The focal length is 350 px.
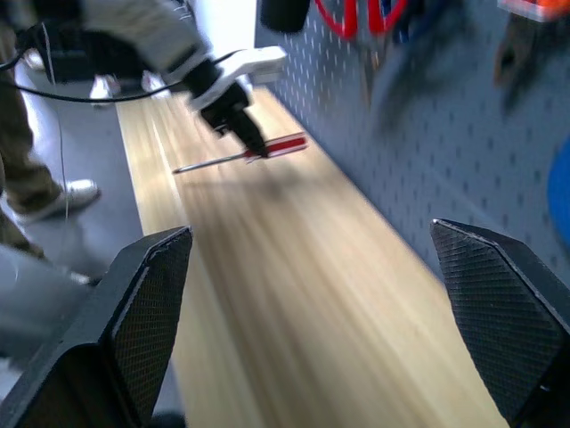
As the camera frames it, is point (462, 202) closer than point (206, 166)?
Yes

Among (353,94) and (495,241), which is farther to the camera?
(353,94)

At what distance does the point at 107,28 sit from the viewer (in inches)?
12.20

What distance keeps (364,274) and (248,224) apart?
149mm

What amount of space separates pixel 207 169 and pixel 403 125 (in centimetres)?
26.8

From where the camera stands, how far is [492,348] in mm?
75

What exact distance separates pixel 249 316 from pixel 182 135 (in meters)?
0.34

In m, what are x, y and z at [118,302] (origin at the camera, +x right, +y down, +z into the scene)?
(-0.029, 0.016, 0.062)

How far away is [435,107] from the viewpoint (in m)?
0.34

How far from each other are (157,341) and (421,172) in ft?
1.24

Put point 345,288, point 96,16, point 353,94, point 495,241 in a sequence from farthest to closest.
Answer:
1. point 353,94
2. point 345,288
3. point 96,16
4. point 495,241

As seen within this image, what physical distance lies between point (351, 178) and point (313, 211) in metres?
0.11

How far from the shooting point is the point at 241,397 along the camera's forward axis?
0.28 m

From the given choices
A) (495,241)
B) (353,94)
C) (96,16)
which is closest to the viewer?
(495,241)

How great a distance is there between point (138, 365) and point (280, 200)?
408mm

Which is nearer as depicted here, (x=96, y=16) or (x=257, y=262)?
(x=96, y=16)

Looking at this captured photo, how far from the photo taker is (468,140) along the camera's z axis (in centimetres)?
32.0

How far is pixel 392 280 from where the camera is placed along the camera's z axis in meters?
0.39

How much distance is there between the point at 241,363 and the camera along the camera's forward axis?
303 millimetres

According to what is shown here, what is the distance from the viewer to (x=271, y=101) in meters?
0.68

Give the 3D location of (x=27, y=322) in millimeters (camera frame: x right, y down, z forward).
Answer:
(-245, 107, 334)

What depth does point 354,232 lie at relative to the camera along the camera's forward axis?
1.432 ft

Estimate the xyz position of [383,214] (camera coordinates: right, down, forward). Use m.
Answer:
(0.140, 0.003, 0.475)
